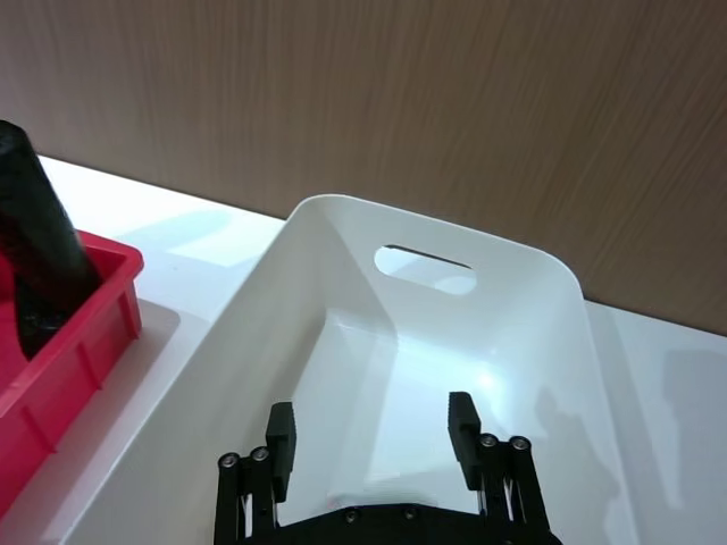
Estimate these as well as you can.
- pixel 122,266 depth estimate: 29.9 centimeters.
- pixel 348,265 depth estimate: 35.4 centimeters.
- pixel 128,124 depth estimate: 45.9 centimeters.
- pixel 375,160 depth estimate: 42.6 centimeters.
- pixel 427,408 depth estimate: 33.5 centimeters.
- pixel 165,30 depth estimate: 39.0 centimeters.
